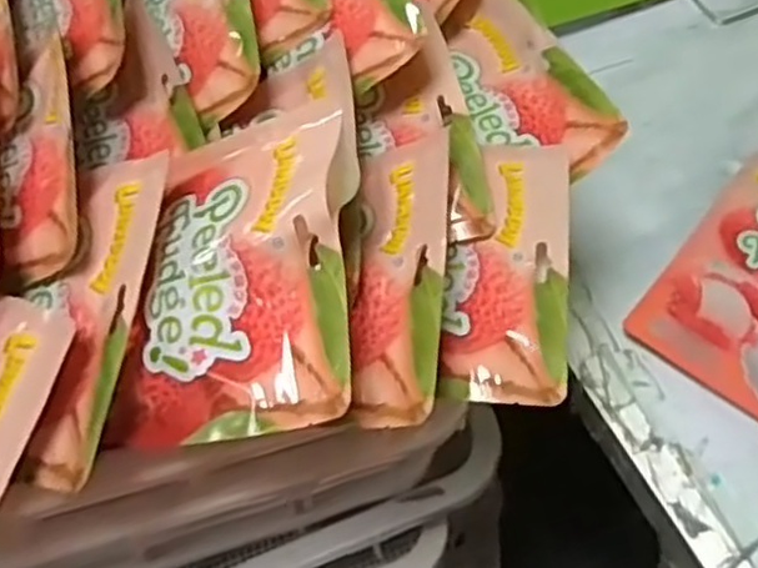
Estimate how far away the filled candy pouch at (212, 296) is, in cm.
40.3
